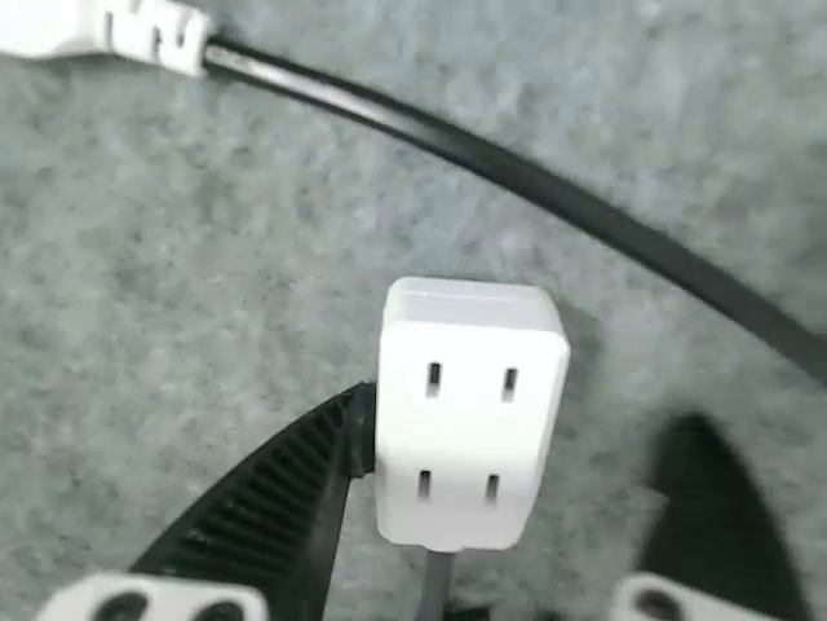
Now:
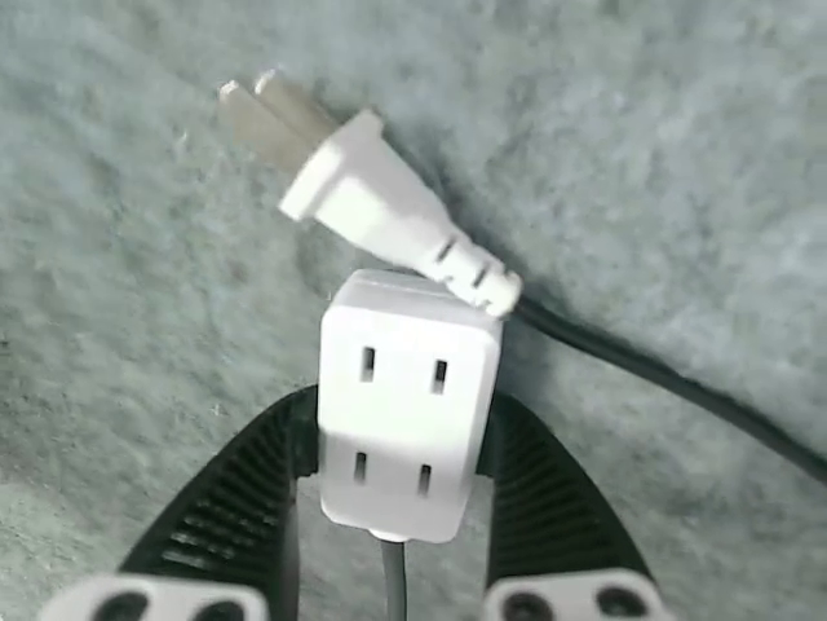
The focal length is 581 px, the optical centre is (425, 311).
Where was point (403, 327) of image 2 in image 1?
moved
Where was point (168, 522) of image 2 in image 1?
on the gripper
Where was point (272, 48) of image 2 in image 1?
out of view
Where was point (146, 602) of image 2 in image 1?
on the gripper
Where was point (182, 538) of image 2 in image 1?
on the gripper
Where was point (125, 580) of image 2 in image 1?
on the gripper
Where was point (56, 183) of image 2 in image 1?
out of view
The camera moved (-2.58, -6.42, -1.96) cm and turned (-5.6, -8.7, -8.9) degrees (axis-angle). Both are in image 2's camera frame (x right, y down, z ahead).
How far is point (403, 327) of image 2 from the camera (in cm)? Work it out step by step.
In image 1: it moved, so can't triangulate
Depth ~ 9.7 cm
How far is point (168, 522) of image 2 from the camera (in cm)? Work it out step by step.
In image 1: it moves with the camera, so can't triangulate
Depth ~ 8.6 cm
